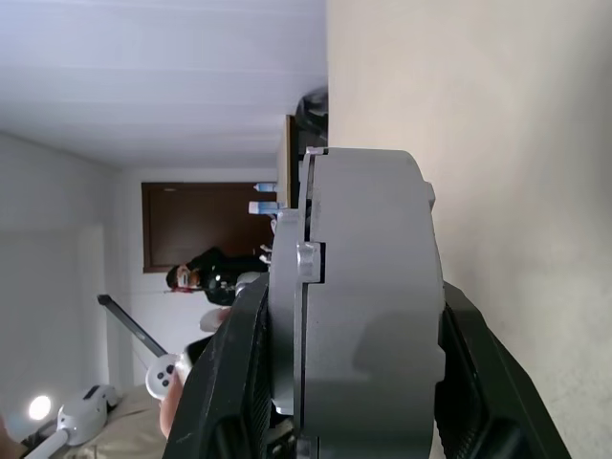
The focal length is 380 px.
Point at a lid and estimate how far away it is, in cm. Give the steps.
Position in the image: (284, 287)
Edge pixels: (279, 411), (284, 209)
Size in the image = √((284 − 279)² + (411 − 209)²) = 202 px
Real size ≈ 4.3 cm
Distance from the camera = focal length × real size ÷ size in the image = 380 × 4.3 ÷ 202 = 8.1 cm
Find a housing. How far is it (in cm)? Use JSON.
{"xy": [373, 240], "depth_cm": 7.1}
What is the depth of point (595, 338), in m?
0.143
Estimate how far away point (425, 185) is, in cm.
8.1
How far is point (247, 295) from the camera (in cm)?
8.2
